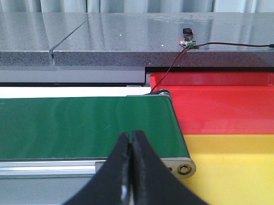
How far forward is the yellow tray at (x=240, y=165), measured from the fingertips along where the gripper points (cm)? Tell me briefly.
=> I'd say 18.8 cm.
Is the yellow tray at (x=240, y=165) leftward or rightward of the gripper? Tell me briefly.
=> The yellow tray at (x=240, y=165)? right.
